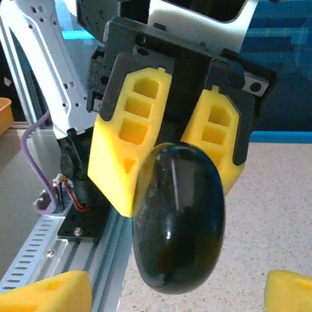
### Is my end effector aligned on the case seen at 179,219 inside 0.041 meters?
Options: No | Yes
Yes

